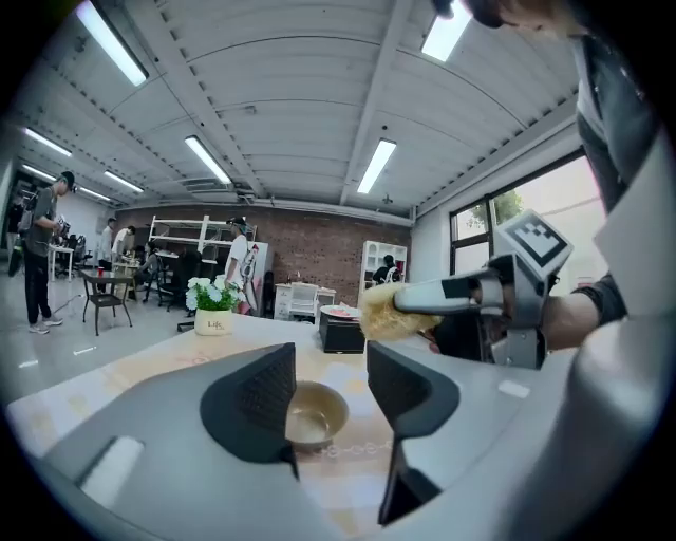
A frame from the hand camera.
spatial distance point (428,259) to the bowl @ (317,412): 356 centimeters
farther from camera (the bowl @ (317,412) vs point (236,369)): the bowl @ (317,412)
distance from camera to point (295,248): 354 centimeters
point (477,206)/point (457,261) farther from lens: point (457,261)
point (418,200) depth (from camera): 314 centimeters
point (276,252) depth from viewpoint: 347 centimeters
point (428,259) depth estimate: 310 centimeters
